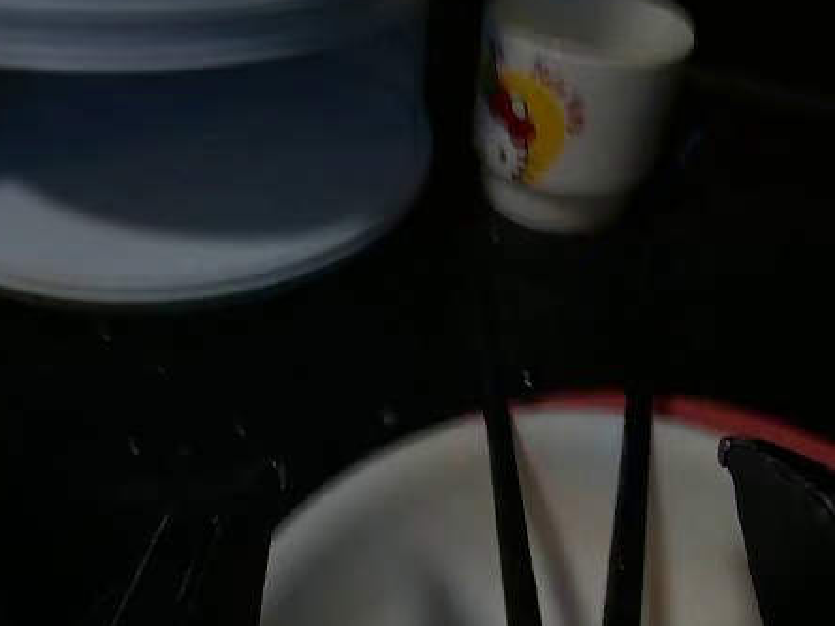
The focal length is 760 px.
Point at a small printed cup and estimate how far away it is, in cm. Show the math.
Position in the image: (583, 59)
Opposite edges: (478, 96), (663, 117)
Apparent span = √((663 - 478)² + (117 - 96)²) = 186 px
Actual span ≈ 7.8 cm
Depth = focal length × actual span / apparent span = 760 × 7.8 / 186 = 31.9 cm
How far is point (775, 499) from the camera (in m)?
0.094
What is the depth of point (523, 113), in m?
0.314
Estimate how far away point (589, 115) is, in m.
0.306
